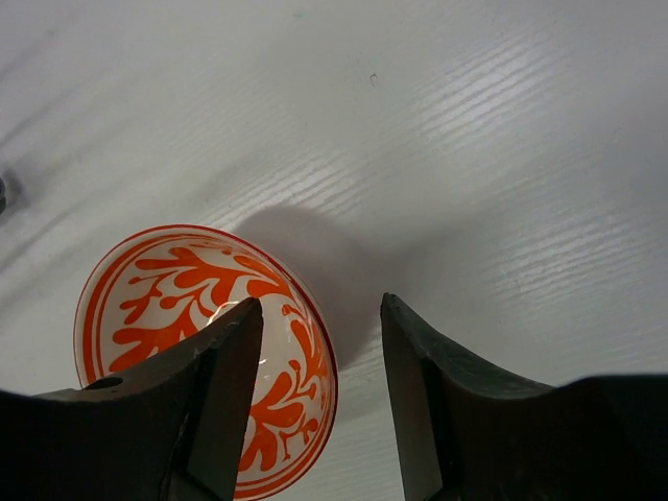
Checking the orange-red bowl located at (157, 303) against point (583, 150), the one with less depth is point (583, 150).
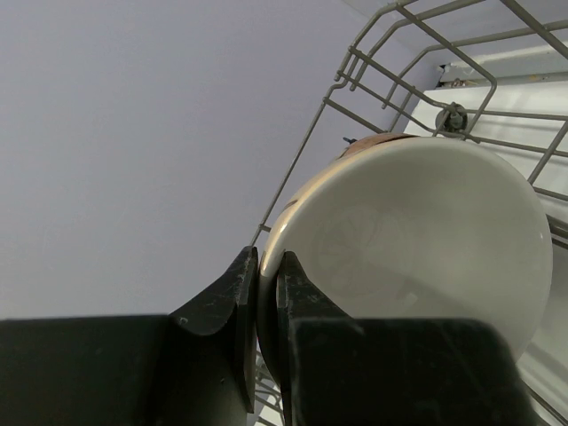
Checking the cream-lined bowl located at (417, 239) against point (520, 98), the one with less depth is the cream-lined bowl located at (417, 239).
